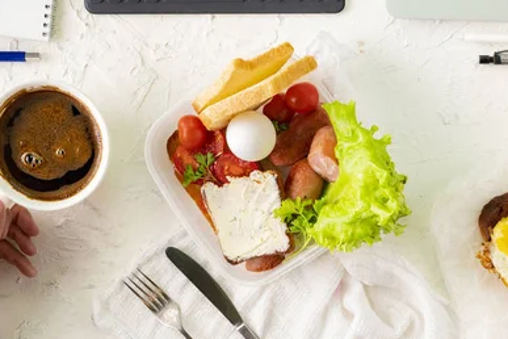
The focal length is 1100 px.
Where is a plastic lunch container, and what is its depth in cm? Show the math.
Pixel: (189, 205)
Edges: (192, 237), (326, 34)
Size in the image = √((326 - 192)² + (237 - 34)²) = 243 px
Actual size ≈ 22.9 cm
Depth = focal length × actual size / size in the image = 1100 × 22.9 / 243 = 103.7 cm
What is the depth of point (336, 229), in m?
0.978
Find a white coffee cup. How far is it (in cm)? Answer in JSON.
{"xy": [7, 185], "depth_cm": 99.0}
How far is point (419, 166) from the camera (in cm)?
107.2
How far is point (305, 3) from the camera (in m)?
1.058
